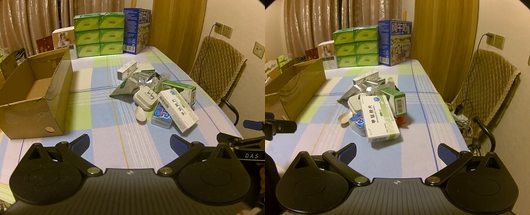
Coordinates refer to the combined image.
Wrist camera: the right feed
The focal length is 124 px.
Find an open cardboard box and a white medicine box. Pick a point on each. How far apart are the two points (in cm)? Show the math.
Open cardboard box: at (296, 89), depth ≈ 33.5 cm
White medicine box: at (379, 118), depth ≈ 28.7 cm
Difference across the image ≈ 34.1 cm
Depth difference = 33.5 − 28.7 = 4.8 cm
Total distance = √(difference across the image² + depth difference²) = √(34.1² + 4.8²) = 34.4 cm
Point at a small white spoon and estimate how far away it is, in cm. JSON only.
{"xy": [344, 118], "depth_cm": 35.0}
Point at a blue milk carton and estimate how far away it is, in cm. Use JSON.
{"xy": [395, 42], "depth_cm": 63.6}
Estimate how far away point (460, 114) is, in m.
0.76
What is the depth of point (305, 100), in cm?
39.6
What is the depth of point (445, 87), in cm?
100.7
